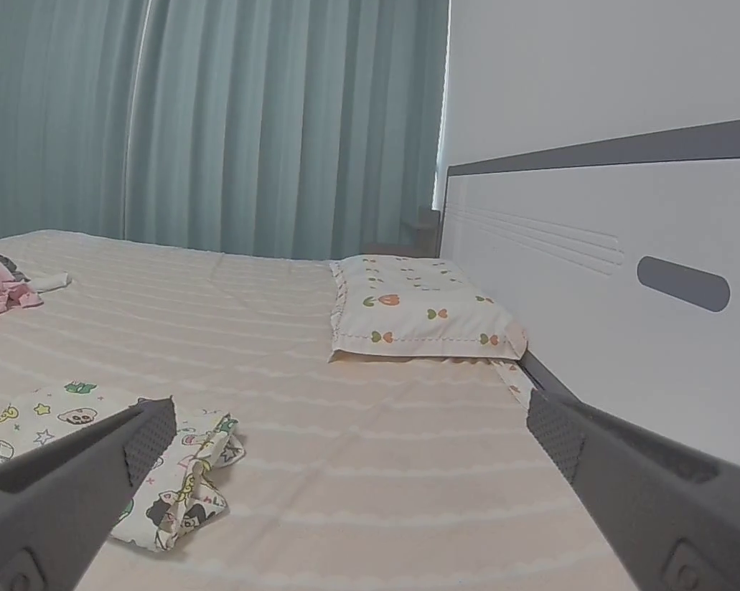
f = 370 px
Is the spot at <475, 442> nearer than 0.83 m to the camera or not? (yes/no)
yes
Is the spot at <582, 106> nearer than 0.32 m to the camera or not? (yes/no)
no
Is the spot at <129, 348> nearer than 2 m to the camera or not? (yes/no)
yes
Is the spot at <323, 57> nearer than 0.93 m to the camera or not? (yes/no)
no
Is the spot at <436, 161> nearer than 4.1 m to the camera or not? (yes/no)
yes
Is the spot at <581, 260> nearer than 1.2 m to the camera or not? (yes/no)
yes
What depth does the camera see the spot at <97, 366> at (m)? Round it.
Roughly 0.56 m.
